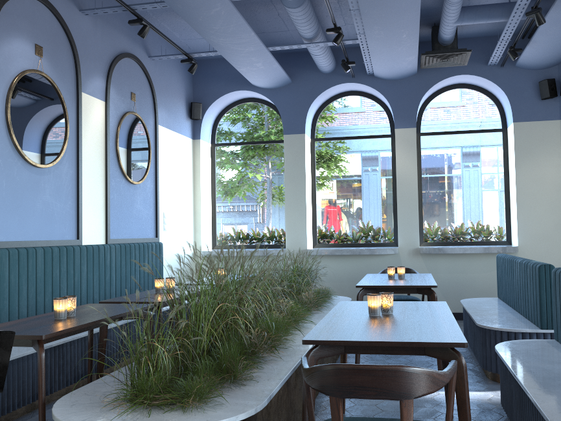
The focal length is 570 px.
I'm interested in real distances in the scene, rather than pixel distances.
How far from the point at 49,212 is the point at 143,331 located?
2998mm

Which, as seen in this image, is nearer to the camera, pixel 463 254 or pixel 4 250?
pixel 4 250

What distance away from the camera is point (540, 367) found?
317cm

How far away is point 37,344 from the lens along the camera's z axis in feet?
9.33

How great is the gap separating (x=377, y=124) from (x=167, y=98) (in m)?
3.12

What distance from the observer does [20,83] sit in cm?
486

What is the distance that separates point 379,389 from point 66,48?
488 cm

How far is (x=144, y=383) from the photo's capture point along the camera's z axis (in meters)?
2.59

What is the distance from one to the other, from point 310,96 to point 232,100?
4.45ft

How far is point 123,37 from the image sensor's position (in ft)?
21.9

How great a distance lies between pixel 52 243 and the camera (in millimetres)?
5222

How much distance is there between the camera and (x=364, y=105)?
8.71 metres

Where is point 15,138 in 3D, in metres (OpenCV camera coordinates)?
(-2.17, -0.59, 4.76)

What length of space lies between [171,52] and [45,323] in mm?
5605

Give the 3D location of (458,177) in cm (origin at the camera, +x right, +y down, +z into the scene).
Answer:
(261, -49, 836)

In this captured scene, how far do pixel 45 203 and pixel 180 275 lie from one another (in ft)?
10.5

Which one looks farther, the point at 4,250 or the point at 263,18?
the point at 263,18

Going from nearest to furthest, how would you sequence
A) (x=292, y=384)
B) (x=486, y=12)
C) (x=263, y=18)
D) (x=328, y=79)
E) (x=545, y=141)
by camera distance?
(x=292, y=384)
(x=486, y=12)
(x=263, y=18)
(x=545, y=141)
(x=328, y=79)

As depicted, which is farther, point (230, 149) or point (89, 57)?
point (230, 149)

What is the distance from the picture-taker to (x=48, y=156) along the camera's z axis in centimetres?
521

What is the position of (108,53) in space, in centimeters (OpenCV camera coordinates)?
(-188, -172, 633)

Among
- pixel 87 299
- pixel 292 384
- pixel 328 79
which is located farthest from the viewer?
pixel 328 79

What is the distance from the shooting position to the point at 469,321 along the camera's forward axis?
18.1 ft
